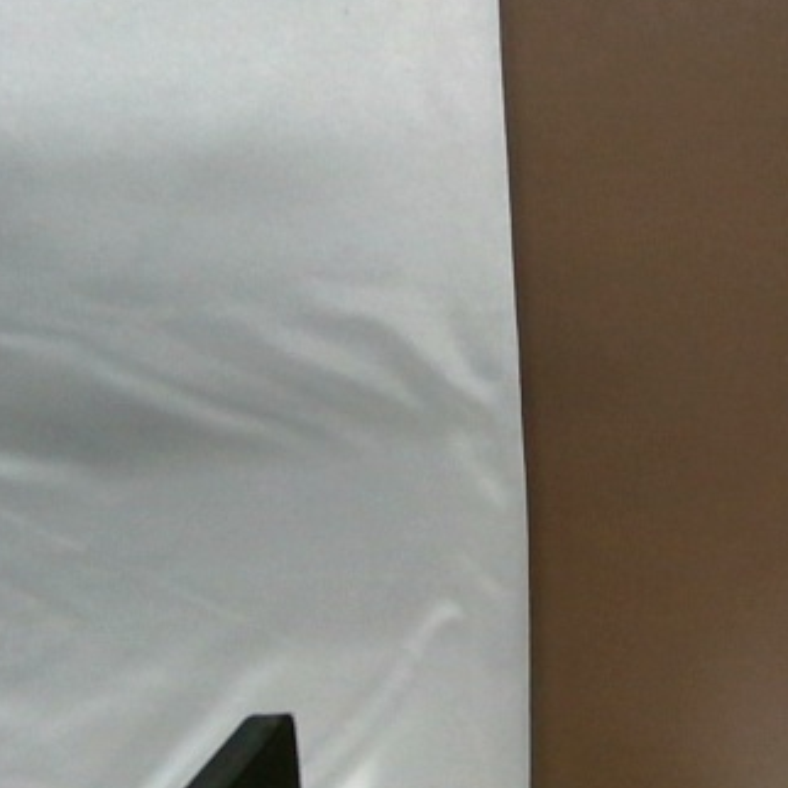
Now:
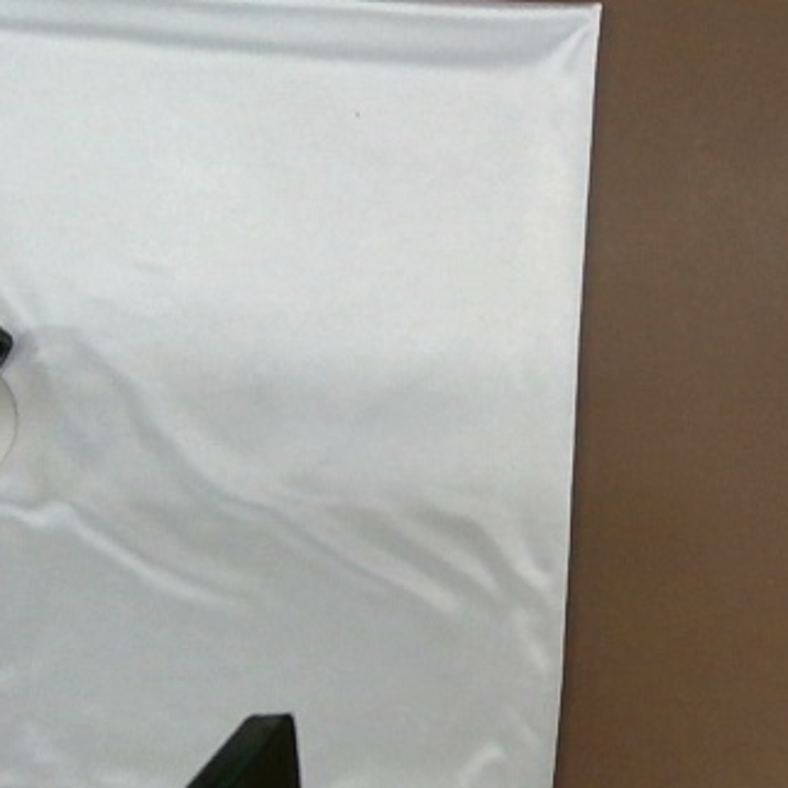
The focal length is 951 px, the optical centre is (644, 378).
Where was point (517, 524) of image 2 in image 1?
[442, 319]
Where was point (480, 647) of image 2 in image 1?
[413, 486]
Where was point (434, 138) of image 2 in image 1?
out of view
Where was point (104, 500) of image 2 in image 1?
out of view
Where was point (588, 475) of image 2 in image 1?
[535, 241]
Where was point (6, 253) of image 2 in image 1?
out of view
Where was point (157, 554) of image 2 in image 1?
out of view
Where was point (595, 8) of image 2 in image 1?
out of view
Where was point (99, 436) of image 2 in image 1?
out of view
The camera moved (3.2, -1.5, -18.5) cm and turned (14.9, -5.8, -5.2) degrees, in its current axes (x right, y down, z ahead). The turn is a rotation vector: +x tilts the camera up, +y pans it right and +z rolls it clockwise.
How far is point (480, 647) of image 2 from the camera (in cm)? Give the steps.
Match in image 1: (413, 486)
Lens distortion: small
With the camera's turn undone = (413, 486) rotated by (-14.9, 5.8, 5.2) degrees = (481, 726)
Shift in y = 726 - 647 = 79 px
Pixels from centre = 726 - 378 = 348 px
Depth = (focal length · move down - pixels from centre · move ahead) / shift = (951 · (-1.5) - 348 · (-18.5)) / 79 = (-1426.5 - (-6438)) / 79 = 5011.5 / 79 = 63.4 cm
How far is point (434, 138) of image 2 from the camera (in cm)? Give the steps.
Match in image 1: out of view, so can't triangulate
Depth ≈ 60.1 cm
